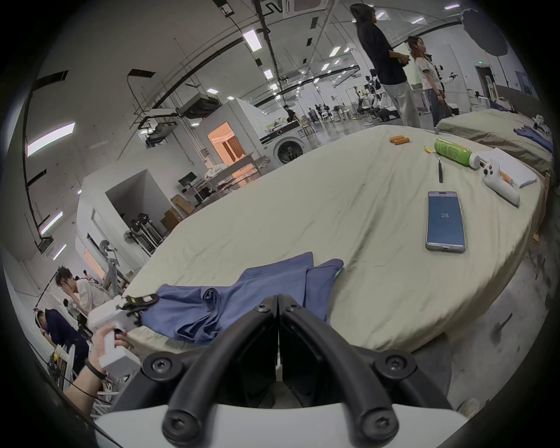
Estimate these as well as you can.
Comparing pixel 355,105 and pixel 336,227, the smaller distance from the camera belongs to pixel 336,227.
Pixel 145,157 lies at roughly 4.4 m from the camera.
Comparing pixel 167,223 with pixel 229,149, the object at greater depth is pixel 229,149.
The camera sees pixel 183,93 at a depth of 5.2 m.
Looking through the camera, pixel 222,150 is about 6.9 m away.
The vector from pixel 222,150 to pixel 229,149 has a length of 0.3 m.
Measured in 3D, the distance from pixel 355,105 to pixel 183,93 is 8.2 m.
